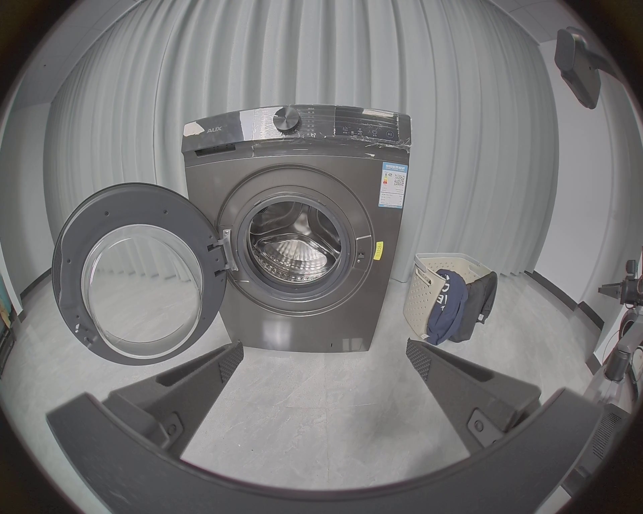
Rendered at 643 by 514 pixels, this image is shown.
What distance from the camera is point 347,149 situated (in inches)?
14.05

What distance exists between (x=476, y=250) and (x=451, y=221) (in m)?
0.34

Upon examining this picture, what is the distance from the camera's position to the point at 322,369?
61.3cm

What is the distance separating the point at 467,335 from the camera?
1.957ft

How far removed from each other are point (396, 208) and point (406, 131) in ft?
0.64

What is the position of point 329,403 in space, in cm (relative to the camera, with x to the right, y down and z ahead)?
(2.8, 50.8, 48.8)

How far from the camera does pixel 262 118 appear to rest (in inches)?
12.78

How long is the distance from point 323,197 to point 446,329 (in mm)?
655

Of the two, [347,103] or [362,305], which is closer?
[362,305]

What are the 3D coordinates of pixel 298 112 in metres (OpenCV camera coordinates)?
(-0.050, -0.325, 0.322)

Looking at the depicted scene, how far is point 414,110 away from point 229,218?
1.11 m

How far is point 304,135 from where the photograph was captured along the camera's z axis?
1.110ft

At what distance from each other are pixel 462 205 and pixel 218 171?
134.1 centimetres

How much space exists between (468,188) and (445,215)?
0.27 metres

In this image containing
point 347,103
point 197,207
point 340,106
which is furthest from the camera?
point 347,103

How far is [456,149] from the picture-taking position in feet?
2.48

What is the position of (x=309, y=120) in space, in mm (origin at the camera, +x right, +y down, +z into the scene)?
(-25, -304, 329)

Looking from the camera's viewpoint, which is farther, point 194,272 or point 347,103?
point 347,103

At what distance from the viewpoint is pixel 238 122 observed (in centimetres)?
32.5

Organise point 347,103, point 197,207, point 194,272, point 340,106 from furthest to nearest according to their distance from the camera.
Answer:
point 347,103 > point 197,207 > point 194,272 > point 340,106

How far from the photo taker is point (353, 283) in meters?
0.52

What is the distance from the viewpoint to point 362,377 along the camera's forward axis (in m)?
0.58

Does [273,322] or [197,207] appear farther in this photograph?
[273,322]
